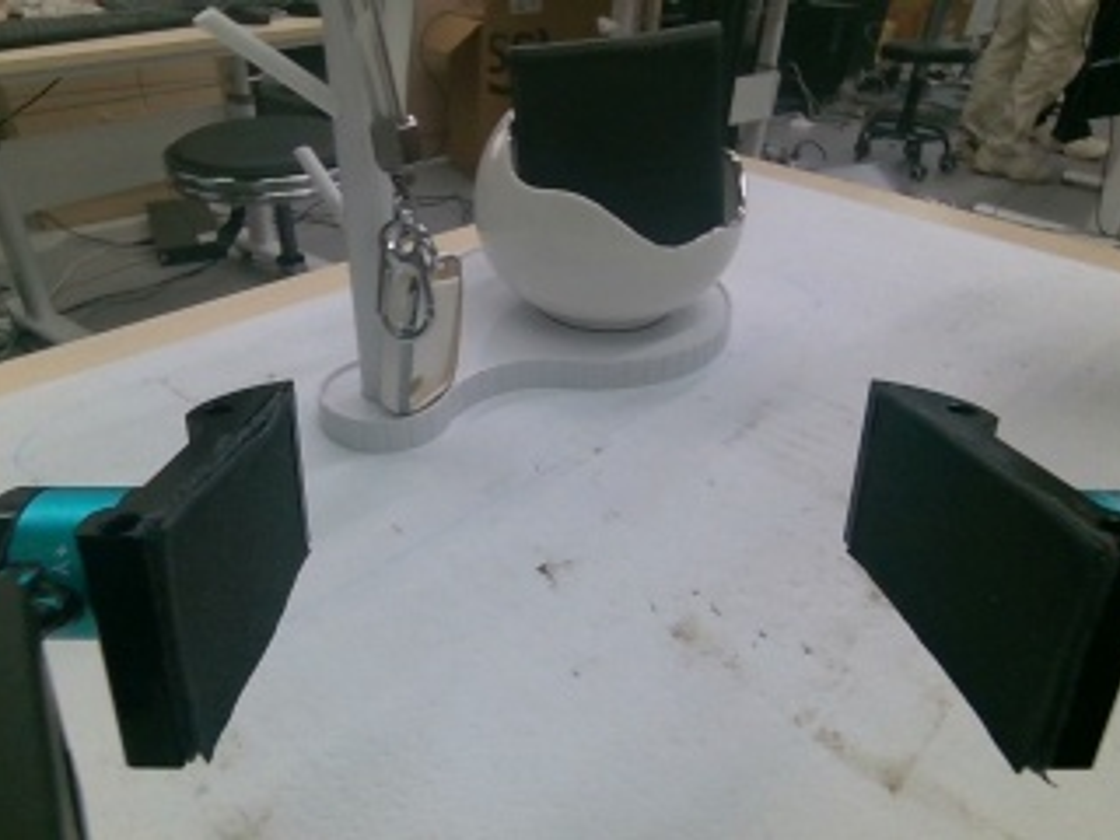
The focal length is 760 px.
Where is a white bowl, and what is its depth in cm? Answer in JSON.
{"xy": [586, 271], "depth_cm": 34.6}
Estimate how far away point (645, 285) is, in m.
0.350
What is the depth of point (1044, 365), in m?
0.396
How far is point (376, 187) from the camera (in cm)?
28.1
